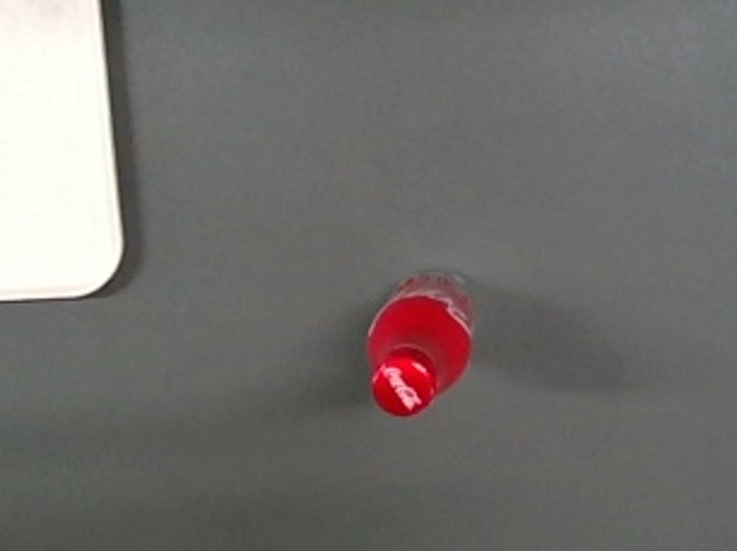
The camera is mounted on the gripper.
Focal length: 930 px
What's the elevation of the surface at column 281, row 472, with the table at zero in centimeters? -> approximately 0.0 centimeters
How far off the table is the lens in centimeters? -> approximately 57.8 centimeters
